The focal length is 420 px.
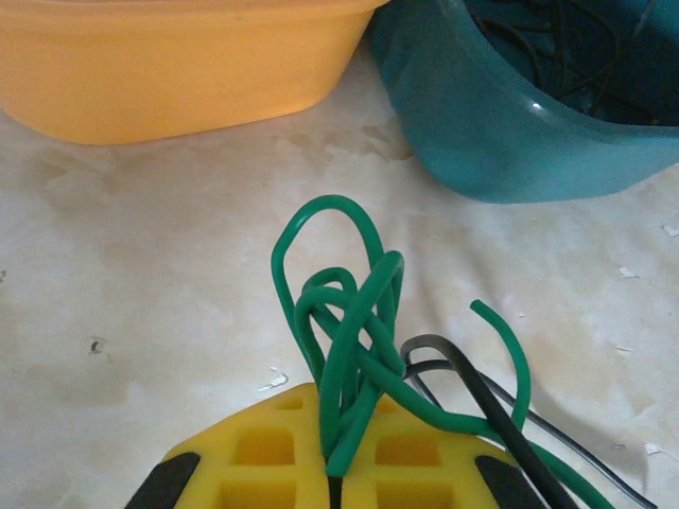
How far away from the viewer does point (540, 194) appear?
0.175 meters

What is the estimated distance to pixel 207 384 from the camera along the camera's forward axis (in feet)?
0.430

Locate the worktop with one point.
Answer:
[159, 286]

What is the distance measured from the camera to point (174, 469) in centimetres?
6.1

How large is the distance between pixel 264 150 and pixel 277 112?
16 millimetres

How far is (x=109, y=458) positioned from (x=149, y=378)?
2.3 cm

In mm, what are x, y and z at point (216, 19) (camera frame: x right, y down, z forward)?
(-30, -63, 109)

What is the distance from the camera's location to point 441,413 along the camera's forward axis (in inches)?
2.65

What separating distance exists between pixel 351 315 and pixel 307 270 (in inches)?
3.78

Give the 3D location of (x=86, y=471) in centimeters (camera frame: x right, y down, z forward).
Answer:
(-6.8, 5.9, 11.3)

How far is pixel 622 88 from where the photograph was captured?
232mm

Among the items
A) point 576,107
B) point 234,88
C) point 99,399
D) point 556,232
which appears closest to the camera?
point 99,399

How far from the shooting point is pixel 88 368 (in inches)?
4.88

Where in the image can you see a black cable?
(472,387)

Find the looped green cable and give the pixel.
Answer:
(342, 318)

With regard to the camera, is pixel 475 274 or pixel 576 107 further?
pixel 576 107

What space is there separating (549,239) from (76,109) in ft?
0.655

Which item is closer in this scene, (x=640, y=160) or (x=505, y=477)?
(x=505, y=477)

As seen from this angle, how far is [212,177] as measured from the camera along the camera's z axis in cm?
16.2

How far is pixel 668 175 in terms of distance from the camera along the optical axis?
248 mm
